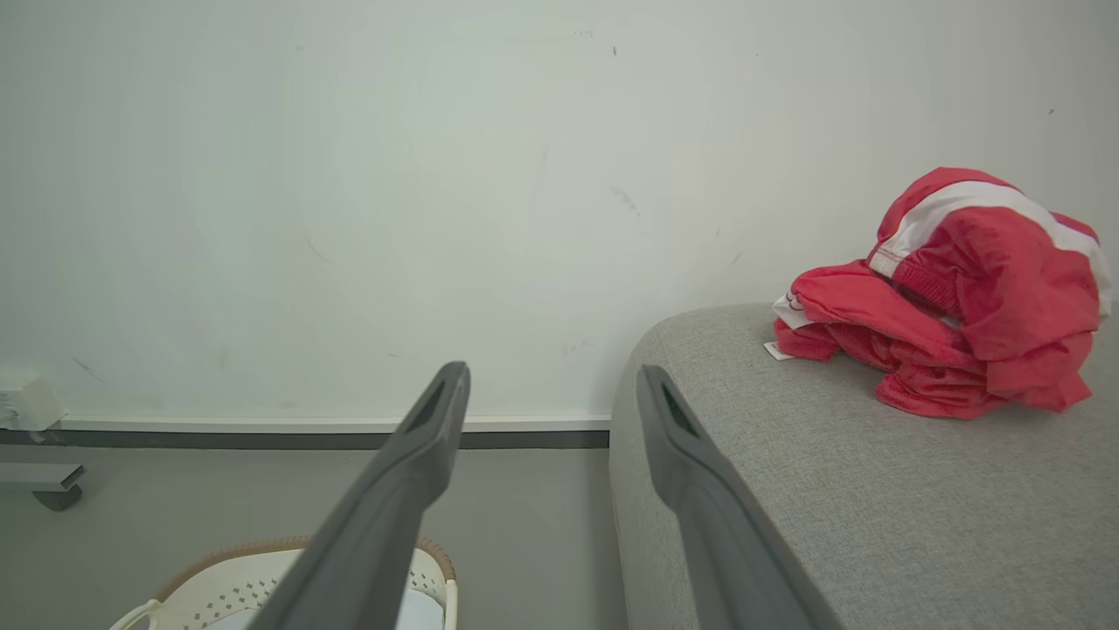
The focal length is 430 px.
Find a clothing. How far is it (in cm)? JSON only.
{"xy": [953, 297], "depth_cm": 28.7}
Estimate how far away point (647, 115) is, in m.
0.506
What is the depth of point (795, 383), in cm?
33.3
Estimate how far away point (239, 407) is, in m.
0.737
